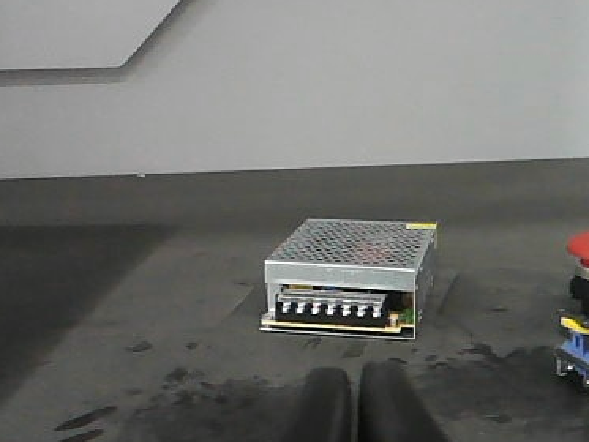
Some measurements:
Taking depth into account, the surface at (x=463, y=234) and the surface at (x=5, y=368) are 0.383 metres apart.
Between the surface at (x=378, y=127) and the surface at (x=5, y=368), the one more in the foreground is the surface at (x=5, y=368).
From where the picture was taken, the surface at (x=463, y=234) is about 0.670 metres away.
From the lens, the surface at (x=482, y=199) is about 0.785 metres away.
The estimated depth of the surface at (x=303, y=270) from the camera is 0.479 metres.
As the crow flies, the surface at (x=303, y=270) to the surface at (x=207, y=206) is 0.345 metres.
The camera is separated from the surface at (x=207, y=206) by 0.808 metres.
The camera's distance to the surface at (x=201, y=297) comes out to 0.550 metres.
